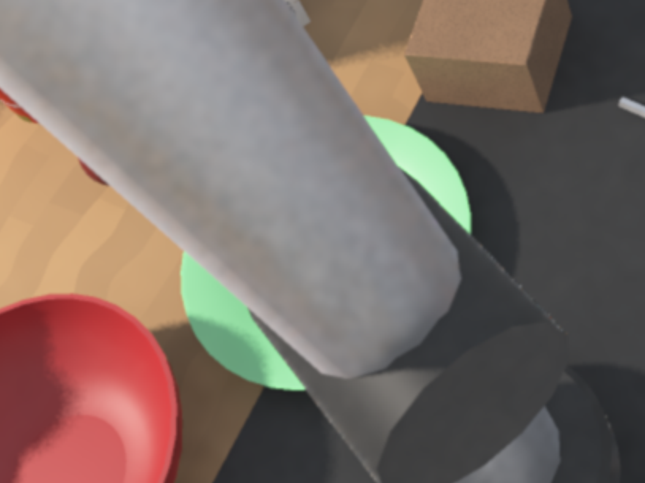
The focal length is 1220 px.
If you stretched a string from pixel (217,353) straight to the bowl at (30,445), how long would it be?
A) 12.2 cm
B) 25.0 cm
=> A
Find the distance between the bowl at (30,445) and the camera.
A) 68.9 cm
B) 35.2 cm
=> A
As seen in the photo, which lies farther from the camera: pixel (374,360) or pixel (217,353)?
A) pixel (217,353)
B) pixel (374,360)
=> A
